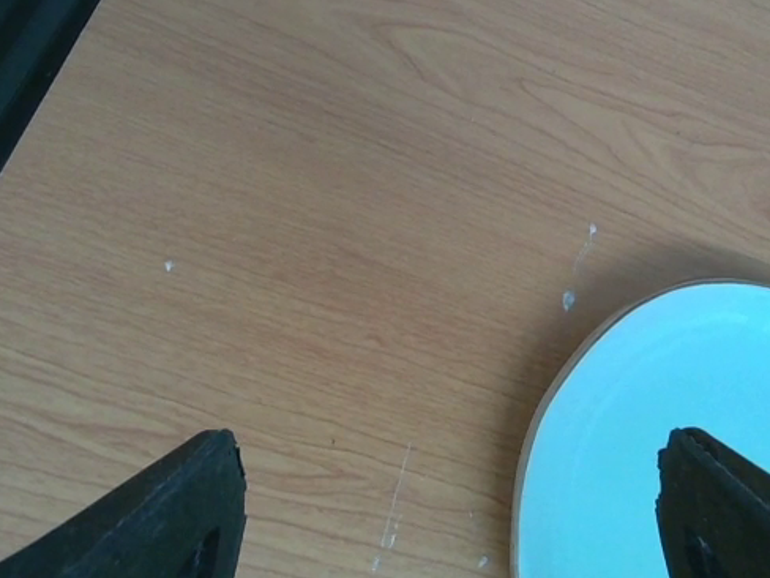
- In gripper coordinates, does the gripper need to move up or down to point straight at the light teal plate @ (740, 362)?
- down
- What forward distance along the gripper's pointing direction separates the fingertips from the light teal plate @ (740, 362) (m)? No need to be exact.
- about 0.15 meters
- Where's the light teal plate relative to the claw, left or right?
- right
